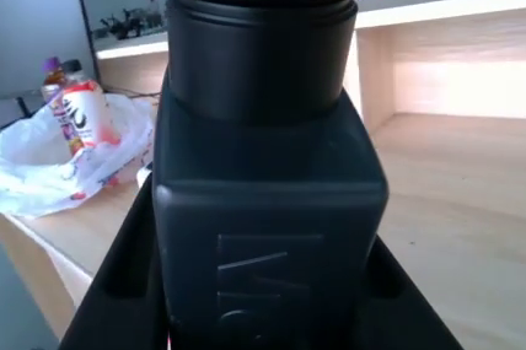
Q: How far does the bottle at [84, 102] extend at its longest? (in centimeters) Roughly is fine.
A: 13 centimetres
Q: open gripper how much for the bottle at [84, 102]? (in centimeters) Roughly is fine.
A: 7 centimetres
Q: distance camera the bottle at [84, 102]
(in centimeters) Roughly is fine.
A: 60 centimetres
